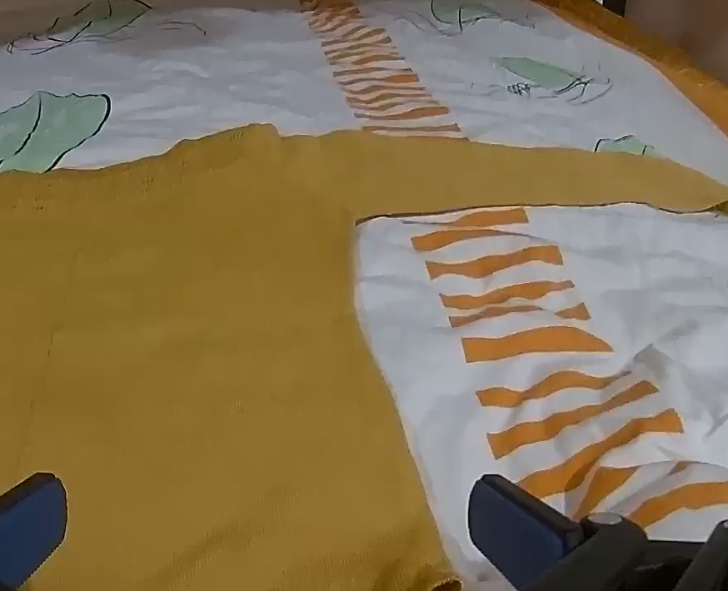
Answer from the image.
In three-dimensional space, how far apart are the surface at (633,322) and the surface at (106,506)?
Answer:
about 31.1 cm
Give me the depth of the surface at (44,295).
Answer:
about 36.4 cm
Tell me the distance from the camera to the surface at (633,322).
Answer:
about 36.0 cm
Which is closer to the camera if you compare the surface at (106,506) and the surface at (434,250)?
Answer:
the surface at (106,506)
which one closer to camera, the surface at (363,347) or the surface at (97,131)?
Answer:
the surface at (363,347)
